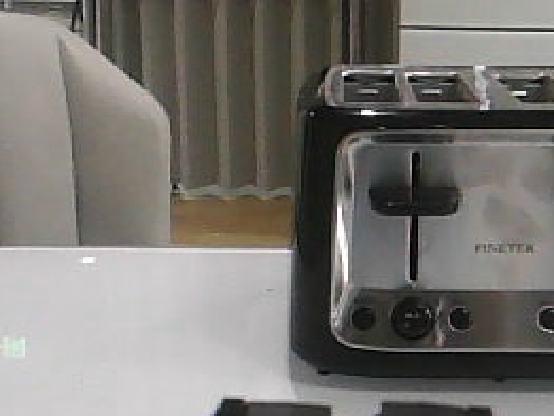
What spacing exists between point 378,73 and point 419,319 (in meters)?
0.216

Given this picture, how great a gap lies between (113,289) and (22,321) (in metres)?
0.085

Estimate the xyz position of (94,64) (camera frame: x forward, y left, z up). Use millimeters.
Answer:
(1731, 295, 232)

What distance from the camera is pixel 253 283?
0.844m

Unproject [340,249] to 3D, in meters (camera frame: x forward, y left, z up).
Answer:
(0.627, -0.039, -0.025)

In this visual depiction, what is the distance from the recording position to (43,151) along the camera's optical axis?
66.81 inches

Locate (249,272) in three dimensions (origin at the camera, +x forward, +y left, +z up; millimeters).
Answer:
(867, 23, -54)

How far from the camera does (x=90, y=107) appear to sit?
1704mm

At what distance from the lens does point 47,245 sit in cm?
172.7

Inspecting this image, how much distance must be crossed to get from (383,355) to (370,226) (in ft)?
0.263

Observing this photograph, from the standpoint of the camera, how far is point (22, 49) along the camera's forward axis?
5.581ft

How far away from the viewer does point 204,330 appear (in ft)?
2.458

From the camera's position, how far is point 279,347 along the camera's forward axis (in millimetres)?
715

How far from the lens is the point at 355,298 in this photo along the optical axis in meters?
0.635

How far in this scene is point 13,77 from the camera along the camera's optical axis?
5.520ft

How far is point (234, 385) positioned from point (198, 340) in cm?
7.9

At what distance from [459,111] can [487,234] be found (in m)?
0.077

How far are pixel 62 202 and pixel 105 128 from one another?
0.466ft
